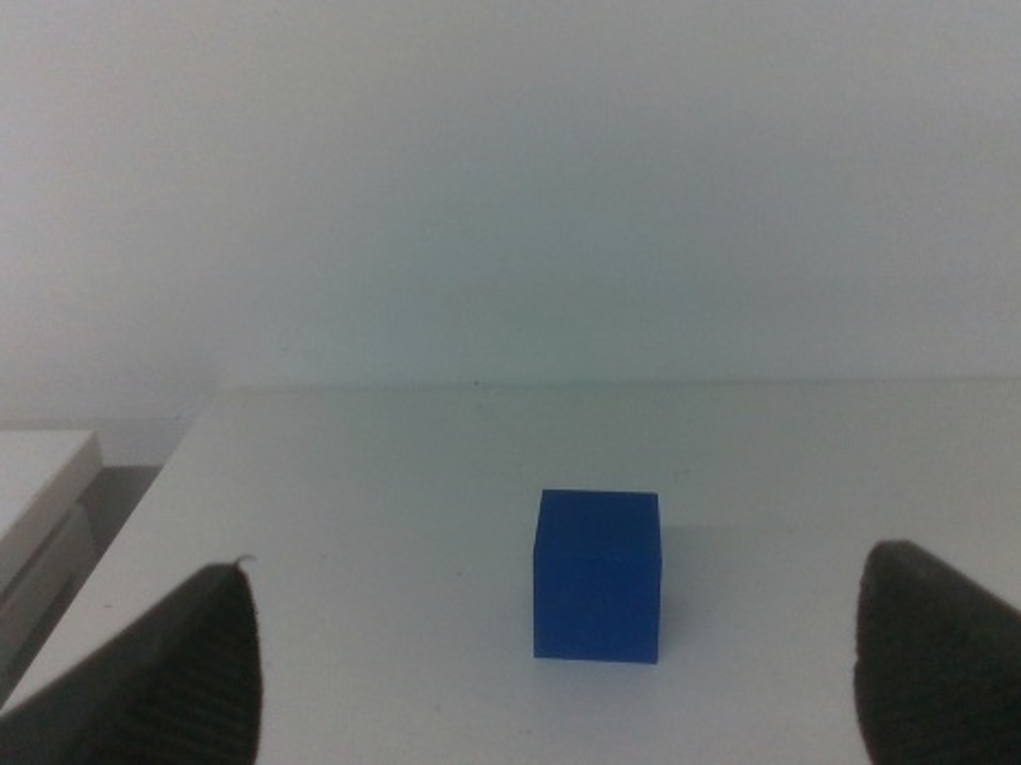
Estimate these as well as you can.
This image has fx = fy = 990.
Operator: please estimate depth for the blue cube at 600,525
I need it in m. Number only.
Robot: 0.400
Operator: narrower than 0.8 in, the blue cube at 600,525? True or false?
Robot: False.
